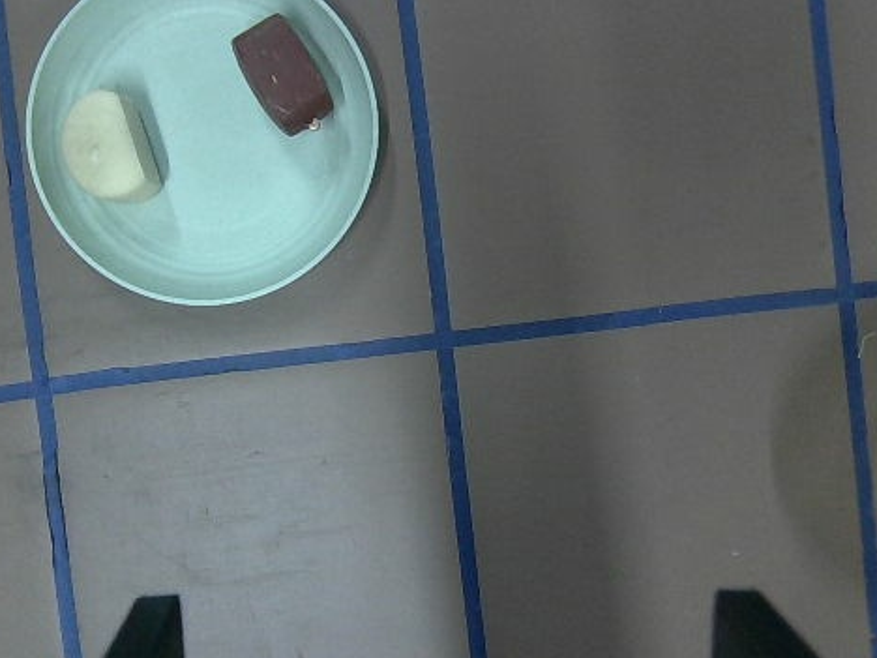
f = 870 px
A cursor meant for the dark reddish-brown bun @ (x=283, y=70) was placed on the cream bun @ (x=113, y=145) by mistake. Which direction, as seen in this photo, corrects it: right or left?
Right
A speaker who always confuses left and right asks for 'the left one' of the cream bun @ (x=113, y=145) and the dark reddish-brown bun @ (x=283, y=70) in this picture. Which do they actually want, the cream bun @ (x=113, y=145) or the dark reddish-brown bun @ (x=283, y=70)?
The dark reddish-brown bun
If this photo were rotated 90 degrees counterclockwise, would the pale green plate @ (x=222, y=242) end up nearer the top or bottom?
Bottom
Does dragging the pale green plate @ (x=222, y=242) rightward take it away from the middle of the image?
No
